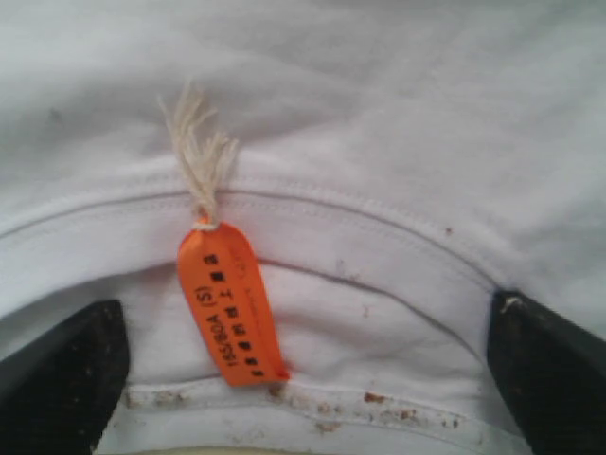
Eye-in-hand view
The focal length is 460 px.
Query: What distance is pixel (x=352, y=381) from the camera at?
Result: 13 cm
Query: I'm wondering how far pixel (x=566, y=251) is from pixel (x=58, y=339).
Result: 12 cm
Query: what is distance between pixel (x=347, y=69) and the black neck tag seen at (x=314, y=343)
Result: not found
